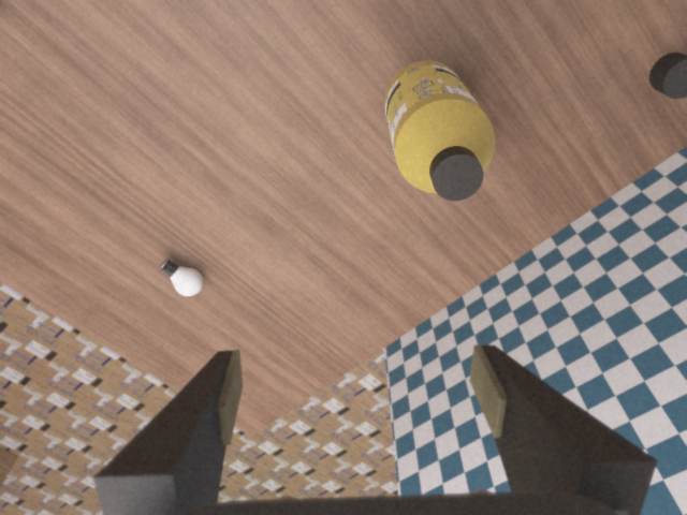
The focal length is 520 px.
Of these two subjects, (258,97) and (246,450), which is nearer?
(258,97)

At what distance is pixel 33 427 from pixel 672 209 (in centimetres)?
228.8

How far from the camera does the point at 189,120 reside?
1.441 feet

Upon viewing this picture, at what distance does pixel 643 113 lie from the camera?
17.19 inches

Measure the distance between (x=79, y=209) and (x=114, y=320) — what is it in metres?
0.135

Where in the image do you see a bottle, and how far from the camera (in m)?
[438,131], 0.317 m

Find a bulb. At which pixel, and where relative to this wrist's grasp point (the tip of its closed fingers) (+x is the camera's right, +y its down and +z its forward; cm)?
[183,278], offset (-16.0, -1.3, 34.3)

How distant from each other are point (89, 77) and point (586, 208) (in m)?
0.451

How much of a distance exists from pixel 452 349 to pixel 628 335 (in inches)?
12.82

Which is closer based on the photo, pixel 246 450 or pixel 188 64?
pixel 188 64

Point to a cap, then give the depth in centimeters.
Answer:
(670, 75), 39.8 centimeters

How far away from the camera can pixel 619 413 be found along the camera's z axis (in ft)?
2.240

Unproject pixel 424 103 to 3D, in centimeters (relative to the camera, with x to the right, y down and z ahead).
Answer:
(5.2, -9.8, 33.0)

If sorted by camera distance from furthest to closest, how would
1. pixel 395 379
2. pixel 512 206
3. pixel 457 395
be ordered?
pixel 395 379 → pixel 457 395 → pixel 512 206

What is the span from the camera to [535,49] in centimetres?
40.8

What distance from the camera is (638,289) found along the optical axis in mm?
783

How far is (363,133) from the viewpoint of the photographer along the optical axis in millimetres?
446

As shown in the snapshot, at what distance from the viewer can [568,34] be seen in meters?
0.402

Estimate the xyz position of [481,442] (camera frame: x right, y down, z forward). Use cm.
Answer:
(21.6, 29.0, 81.0)

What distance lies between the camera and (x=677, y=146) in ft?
1.486
